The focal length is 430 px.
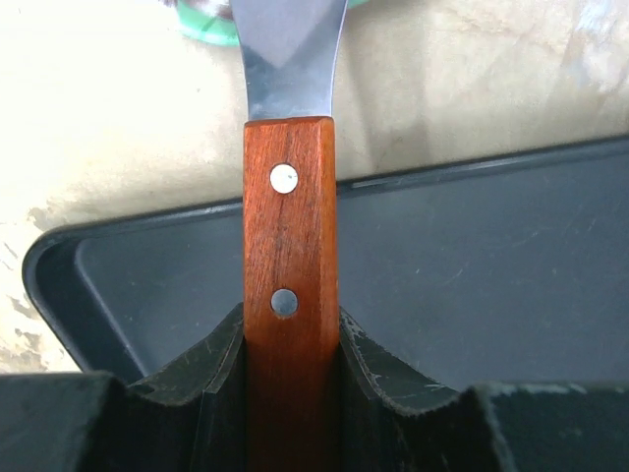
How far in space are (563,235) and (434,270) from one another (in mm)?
60

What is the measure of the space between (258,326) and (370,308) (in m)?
0.137

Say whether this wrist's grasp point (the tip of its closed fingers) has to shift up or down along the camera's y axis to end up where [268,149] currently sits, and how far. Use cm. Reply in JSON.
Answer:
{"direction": "up", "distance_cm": 4.9}

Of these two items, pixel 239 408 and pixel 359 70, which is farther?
pixel 359 70

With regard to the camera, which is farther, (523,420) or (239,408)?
(239,408)

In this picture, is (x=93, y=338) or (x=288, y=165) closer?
(x=288, y=165)

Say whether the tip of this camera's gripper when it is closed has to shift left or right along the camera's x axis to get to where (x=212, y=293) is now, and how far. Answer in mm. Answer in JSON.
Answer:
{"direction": "left", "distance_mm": 48}

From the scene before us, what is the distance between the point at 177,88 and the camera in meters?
0.173

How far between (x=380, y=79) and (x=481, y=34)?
38mm

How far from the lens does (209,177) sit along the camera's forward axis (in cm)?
19.4

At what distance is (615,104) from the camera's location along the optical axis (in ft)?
0.555

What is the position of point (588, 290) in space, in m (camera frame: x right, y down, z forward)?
(0.138, 0.028, 0.218)

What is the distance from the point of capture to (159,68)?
6.65 inches

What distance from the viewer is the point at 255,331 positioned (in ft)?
0.336

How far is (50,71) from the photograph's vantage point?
17.1 centimetres

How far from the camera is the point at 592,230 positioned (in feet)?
0.653

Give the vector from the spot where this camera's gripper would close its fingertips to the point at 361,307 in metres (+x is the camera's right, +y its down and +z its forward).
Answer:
(0.032, 0.010, 0.083)

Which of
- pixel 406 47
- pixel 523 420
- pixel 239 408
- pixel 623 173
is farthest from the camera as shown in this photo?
pixel 623 173

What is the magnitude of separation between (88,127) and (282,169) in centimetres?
12.6

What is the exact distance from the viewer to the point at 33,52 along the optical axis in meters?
0.167

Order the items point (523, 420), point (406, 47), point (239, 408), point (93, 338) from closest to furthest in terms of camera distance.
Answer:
point (523, 420)
point (239, 408)
point (406, 47)
point (93, 338)

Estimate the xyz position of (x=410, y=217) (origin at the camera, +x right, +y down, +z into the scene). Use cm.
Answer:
(4.4, -0.8, 19.9)

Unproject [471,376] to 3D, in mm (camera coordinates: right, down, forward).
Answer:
(94, 84, 256)

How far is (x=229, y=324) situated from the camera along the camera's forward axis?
0.385 ft

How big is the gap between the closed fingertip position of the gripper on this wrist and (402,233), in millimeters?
80

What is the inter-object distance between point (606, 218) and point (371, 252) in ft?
0.348

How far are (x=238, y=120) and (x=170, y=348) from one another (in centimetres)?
15.0
